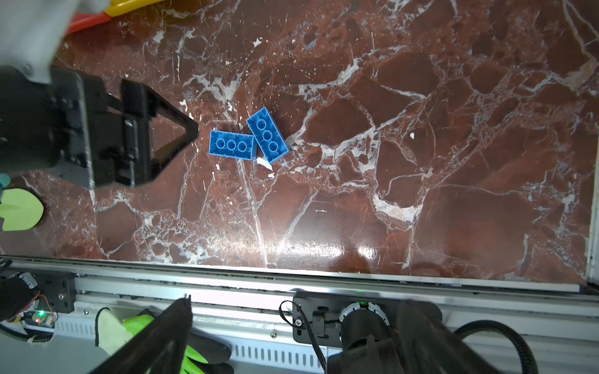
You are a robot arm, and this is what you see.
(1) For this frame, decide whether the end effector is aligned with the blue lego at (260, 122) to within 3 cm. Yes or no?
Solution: No
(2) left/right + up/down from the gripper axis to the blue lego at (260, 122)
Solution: Left by 3.8 cm, up by 3.3 cm
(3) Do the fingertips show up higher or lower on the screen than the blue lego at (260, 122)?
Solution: Lower
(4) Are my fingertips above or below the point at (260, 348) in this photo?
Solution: Above
